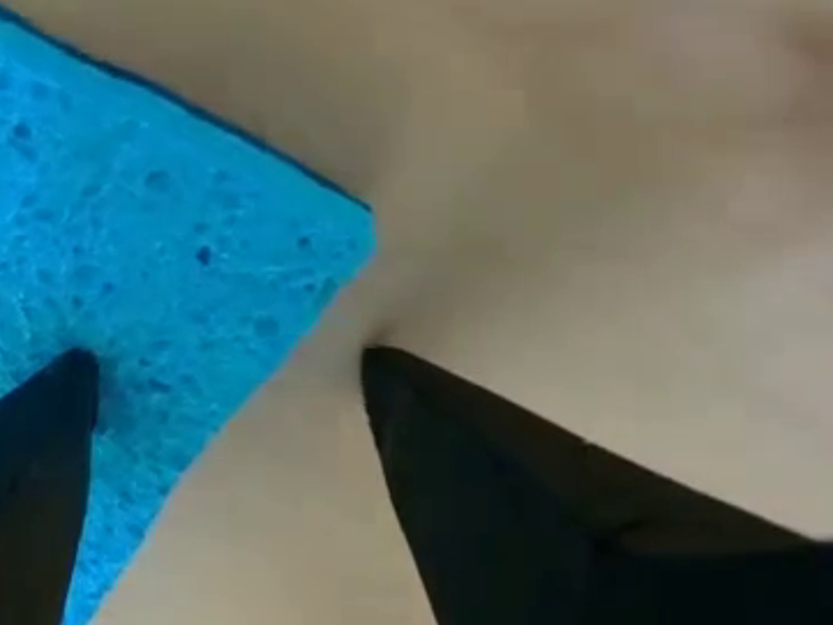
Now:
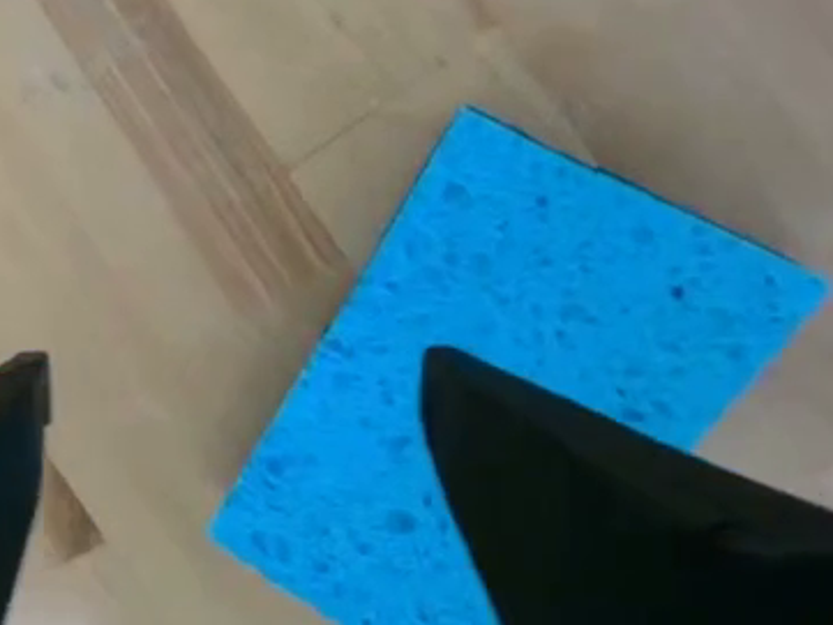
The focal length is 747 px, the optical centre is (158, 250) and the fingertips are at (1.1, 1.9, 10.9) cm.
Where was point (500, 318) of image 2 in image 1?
[1, 286]
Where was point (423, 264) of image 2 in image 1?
out of view
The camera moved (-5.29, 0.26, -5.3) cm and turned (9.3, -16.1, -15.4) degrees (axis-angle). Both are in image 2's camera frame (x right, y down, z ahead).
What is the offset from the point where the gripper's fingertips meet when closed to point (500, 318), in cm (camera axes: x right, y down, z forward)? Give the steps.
Same point in image 1: (1, 286)
Lens distortion: small
With the camera's turn undone = (1, 286) rotated by (-9.3, 16.1, 15.4) degrees = (190, 392)
Parallax in x = 190 - 500 = -310 px
Pixels from centre = 190 - 158 = 32 px
Depth = (focal length * move right - pixels from centre * move ahead) / parallax = (747 * (-5.29) - 32 * (-5.3)) / (-310) = (-3951.63 - (-169.6)) / (-310) = -3782.03 / (-310) = 12.2 cm
Right of the camera = (x - centre x) * depth / focal length = (500 - 158) * 12.2 / 747 = 5.6 cm
Down from the camera = (y - centre y) * depth / focal length = (318 - 250) * 12.2 / 747 = 1.1 cm
From the fingertips = (right, down, depth) - fingertips = (5.6, 1.1, 12.2) - (1.1, 1.9, 10.9) = (4.5, -0.8, 1.3) cm
Would the fingertips close on that exact spot? maybe
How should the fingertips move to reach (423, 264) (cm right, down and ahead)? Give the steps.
Same point in image 1: out of view, so can't triangulate
Depth ~ 13.2 cm
Right of the camera = (x - centre x) * depth / focal length = (423 - 158) * 13.2 / 747 = 4.7 cm
Down from the camera = (y - centre y) * depth / focal length = (264 - 250) * 13.2 / 747 = 0.2 cm
From the fingertips = (right, down, depth) - fingertips = (4.7, 0.2, 13.2) - (1.1, 1.9, 10.9) = (3.6, -1.7, 2.3) cm
Would the fingertips close on that exact spot? no
